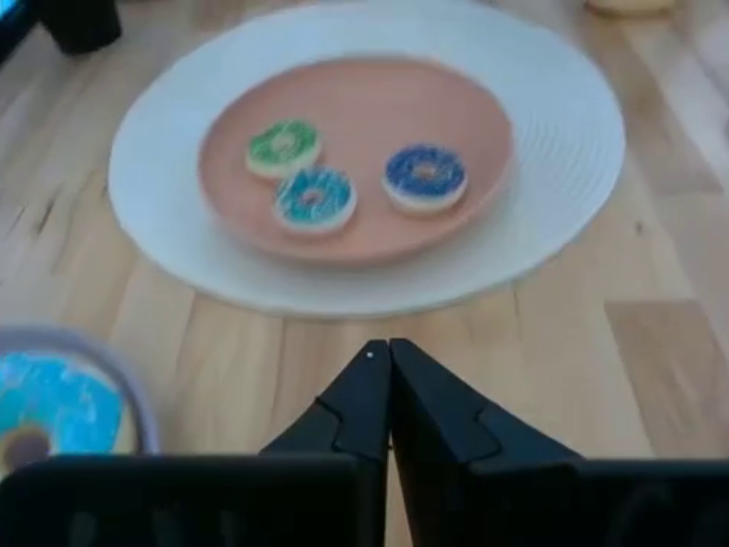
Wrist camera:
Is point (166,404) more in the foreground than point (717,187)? yes
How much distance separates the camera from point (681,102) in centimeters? 35.6 cm
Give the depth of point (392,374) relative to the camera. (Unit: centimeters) 8.7 cm
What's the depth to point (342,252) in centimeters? 27.0 cm
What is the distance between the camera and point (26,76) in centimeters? 46.2 cm
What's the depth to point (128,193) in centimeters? 33.6 cm
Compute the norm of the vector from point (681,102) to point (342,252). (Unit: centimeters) 27.5 cm
